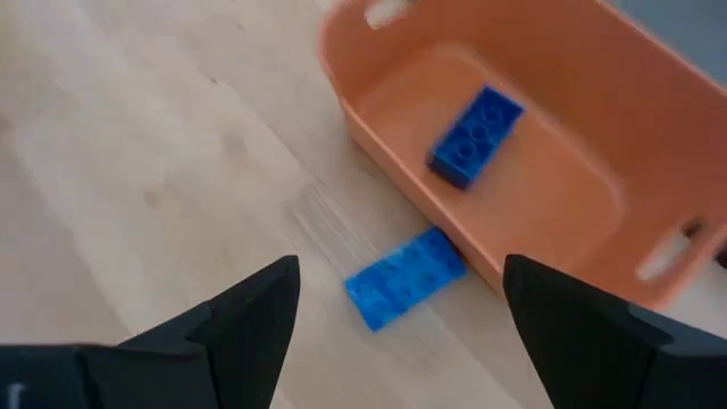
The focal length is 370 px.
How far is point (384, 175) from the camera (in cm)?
24.0
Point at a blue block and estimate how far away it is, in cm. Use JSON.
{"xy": [460, 153], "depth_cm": 22.6}
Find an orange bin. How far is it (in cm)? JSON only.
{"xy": [602, 176], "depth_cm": 23.9}
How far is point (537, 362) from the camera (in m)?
0.09
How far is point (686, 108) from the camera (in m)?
0.19
